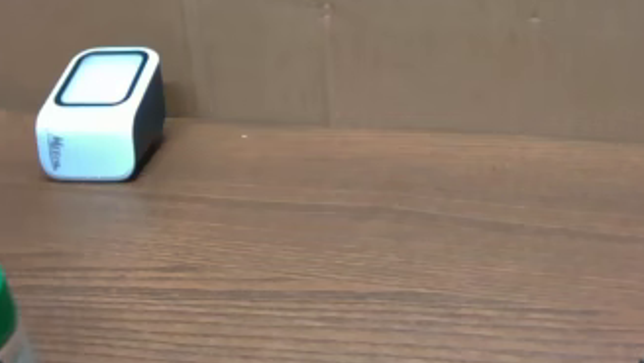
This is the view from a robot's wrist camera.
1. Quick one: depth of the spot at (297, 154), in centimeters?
60.3 cm.
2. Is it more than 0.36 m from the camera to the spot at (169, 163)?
Yes.
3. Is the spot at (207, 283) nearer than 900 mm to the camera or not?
Yes.
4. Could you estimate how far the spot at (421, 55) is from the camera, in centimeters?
60.2 cm.
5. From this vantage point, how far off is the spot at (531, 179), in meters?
0.536 m.
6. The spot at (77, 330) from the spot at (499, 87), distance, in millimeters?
417 mm.
